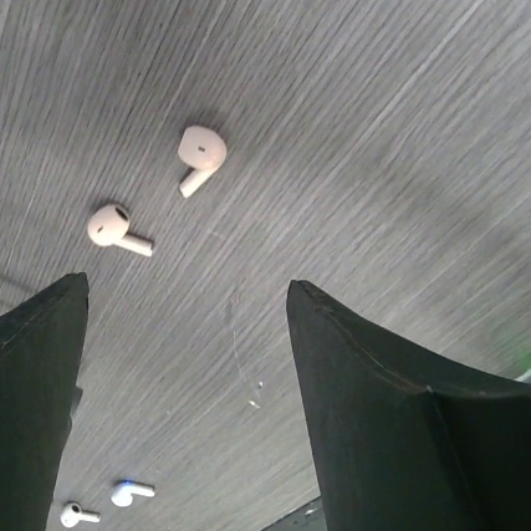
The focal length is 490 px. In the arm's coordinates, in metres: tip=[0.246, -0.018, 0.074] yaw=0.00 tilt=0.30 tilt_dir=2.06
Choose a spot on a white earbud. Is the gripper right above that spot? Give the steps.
White earbud: pixel (202, 148)
Where the gripper would land: (210, 188)
Offset right in the picture ≈ -0.003 m
Offset up in the picture ≈ 0.022 m
Picture right, in the arm's axes = (cos(yaw), sin(yaw)) = (cos(0.00), sin(0.00)) = (1.000, 0.000)
Picture up, in the arm's axes = (-sin(yaw), cos(yaw)) = (0.000, 1.000)
Move = offset right × picture right + offset up × picture up = -0.003 × (1.000, 0.000) + 0.022 × (0.000, 1.000) = (-0.003, 0.022) m
New position = tip + move = (0.246, -0.018) + (-0.003, 0.022) = (0.243, 0.004) m
Length of the move = √((-0.003)² + 0.022²) = 0.022 m
Lined up (within 0.02 m)? 0.022 ≥ 0.02, so no
